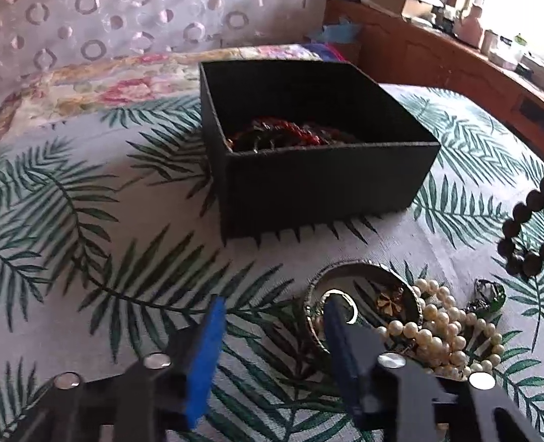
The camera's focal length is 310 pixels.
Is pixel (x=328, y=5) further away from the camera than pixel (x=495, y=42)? Yes.
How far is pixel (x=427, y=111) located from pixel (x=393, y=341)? Looks like 30.2 cm.
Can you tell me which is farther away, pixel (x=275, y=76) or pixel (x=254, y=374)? It would be pixel (x=275, y=76).
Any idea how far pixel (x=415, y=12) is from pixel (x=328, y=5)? ~72.3 cm
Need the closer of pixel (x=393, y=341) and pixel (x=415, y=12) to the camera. Closer: pixel (x=393, y=341)
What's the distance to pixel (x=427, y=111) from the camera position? I'd say 32.5 cm.
